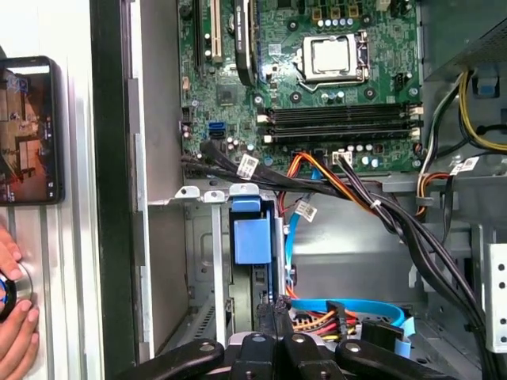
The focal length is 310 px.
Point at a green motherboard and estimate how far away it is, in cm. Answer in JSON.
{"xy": [372, 33], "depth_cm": 31.7}
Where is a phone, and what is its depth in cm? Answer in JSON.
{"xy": [30, 161], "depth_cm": 34.9}
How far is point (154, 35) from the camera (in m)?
0.268
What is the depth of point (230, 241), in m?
0.190
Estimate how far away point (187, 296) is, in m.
0.336
